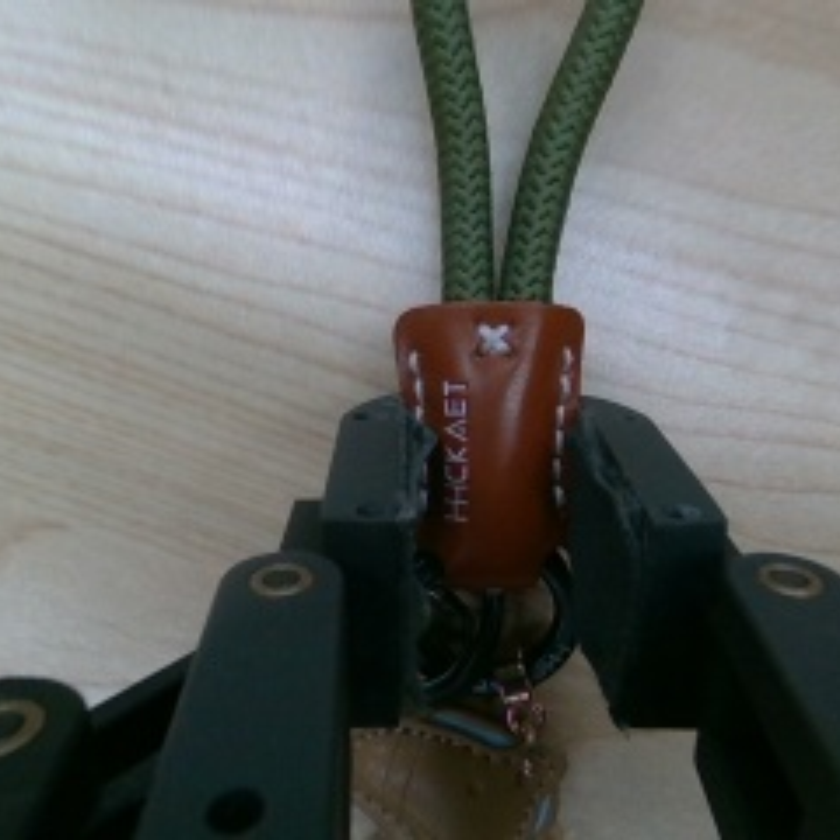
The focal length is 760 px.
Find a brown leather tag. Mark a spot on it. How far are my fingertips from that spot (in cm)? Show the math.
Where the fingertips would meet: at (489, 463), depth ≈ 11.2 cm
Brown leather tag: at (484, 355), depth ≈ 8.5 cm
Forward = object depth − fingertip depth = 8.5 − 11.2 = -2.7 cm
Right of the fingertips ≈ -0.3 cm
Down from the fingertips ≈ -1.4 cm
Distance = √(forward² + right² + down²) = √((-2.7)² + (-0.3)² + (-1.4)²) = 3.1 cm
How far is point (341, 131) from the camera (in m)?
0.113
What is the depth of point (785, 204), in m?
0.115
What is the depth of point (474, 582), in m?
0.088
